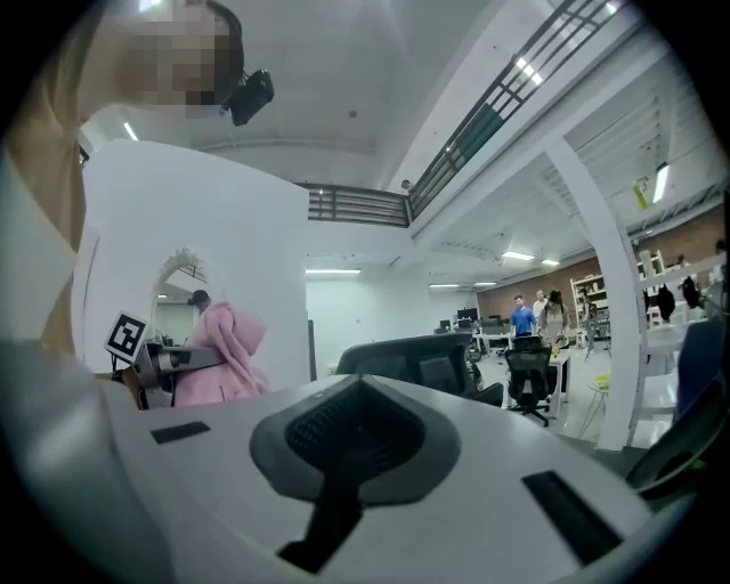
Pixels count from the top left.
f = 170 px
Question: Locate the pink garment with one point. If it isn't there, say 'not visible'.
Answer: (226, 353)

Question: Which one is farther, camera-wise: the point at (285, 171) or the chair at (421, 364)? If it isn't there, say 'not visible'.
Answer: the point at (285, 171)

